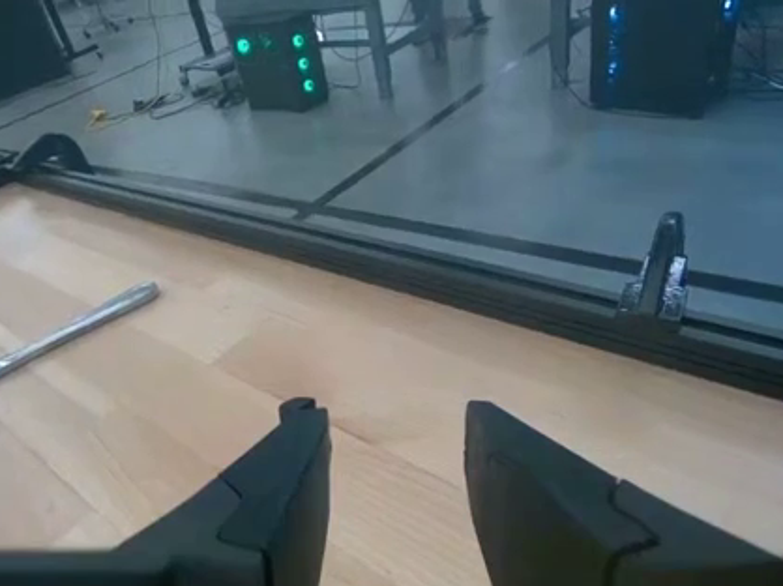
To get my fingers lined up with the thin silver metal knife, which way and how far do I move sideways?
Answer: Left by 15 cm
How much distance separates the camera from the thin silver metal knife?
Answer: 42 cm
